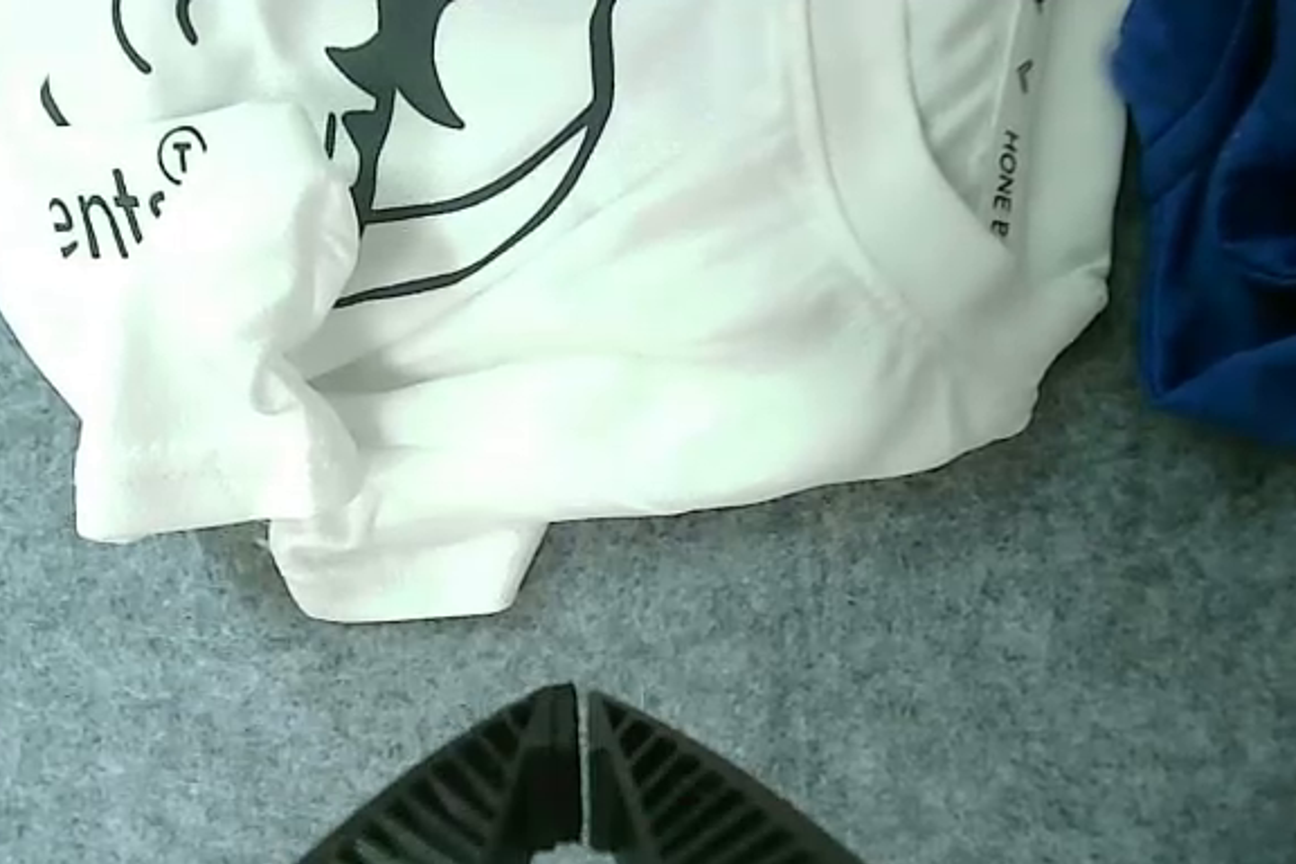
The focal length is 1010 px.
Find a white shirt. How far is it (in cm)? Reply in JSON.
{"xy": [597, 293], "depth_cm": 20.2}
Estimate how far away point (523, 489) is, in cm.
20.7
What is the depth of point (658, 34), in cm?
19.3
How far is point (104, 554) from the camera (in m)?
0.254
